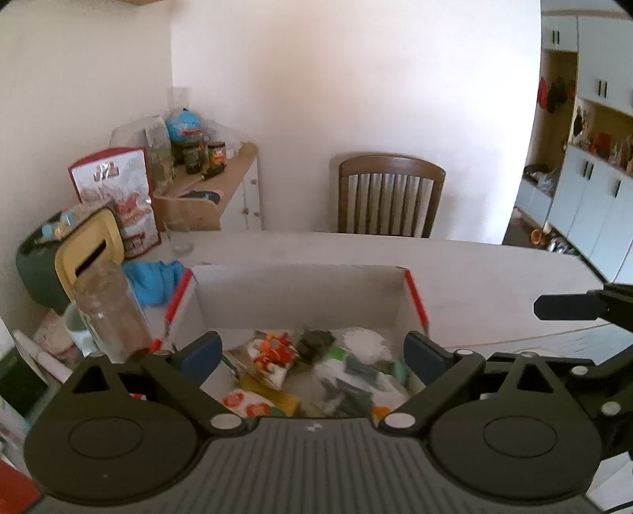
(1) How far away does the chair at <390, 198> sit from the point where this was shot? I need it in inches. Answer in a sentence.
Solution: From the lens, the chair at <390, 198> is about 46.4 inches away.
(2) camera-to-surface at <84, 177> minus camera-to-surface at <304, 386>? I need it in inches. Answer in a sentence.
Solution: From the camera, the surface at <84, 177> is more distant than the surface at <304, 386> by 3.4 inches.
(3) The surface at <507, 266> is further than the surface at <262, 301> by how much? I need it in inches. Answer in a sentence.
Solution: Seen from the camera, the surface at <507, 266> lies further off than the surface at <262, 301> by about 6.5 inches.
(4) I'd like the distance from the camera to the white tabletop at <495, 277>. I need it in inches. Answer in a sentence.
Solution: From where the picture was taken, the white tabletop at <495, 277> is about 20.1 inches away.
